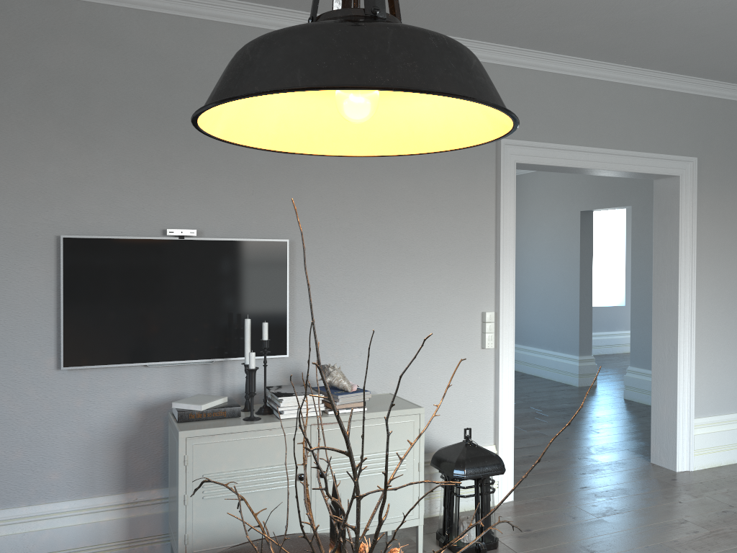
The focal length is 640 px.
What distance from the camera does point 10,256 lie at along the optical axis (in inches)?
111

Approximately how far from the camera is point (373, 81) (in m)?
0.77

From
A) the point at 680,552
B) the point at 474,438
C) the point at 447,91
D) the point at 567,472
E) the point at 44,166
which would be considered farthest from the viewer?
the point at 567,472

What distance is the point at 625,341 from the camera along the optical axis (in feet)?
34.1

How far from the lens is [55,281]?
2903mm

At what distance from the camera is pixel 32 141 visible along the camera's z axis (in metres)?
2.86

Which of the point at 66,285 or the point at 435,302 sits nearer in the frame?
the point at 66,285

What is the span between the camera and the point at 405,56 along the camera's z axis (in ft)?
2.63

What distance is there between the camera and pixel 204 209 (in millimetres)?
3164

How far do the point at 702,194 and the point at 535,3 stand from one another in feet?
7.32

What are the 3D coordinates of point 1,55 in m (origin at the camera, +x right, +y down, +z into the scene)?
(-1.61, -0.95, 2.80)

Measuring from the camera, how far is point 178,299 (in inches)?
121

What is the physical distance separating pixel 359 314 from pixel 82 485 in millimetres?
1583

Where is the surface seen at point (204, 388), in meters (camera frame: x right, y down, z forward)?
(-0.82, 0.58, 3.18)

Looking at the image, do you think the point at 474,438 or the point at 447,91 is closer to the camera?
the point at 447,91

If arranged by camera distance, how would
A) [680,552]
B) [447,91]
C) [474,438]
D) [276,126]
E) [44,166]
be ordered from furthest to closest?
[474,438]
[680,552]
[44,166]
[276,126]
[447,91]

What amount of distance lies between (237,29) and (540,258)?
586 cm

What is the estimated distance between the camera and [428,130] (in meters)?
1.19

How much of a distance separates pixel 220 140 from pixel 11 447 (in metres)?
2.43

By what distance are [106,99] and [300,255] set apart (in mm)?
1187

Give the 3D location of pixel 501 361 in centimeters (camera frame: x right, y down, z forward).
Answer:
(80, 53, 383)

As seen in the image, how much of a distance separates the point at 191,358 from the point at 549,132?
2.54 meters

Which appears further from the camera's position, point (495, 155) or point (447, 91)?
point (495, 155)
